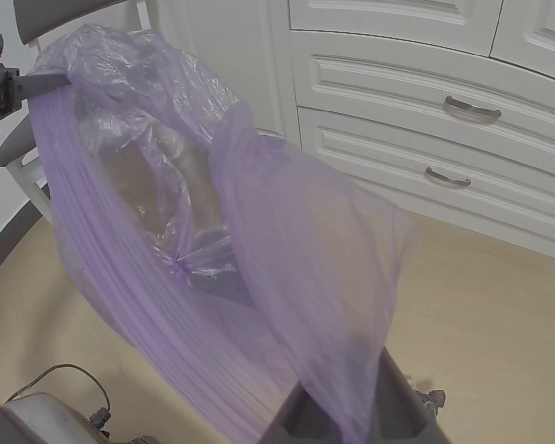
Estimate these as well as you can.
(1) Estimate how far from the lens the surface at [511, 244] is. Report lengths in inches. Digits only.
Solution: 20.2
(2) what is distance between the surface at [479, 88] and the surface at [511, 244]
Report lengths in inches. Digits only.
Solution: 18.2
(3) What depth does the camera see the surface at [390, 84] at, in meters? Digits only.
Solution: 0.423
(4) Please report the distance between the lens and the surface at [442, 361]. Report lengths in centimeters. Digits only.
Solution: 40.5
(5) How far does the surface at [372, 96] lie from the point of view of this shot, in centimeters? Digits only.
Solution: 46.7
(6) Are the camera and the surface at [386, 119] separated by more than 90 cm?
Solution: no
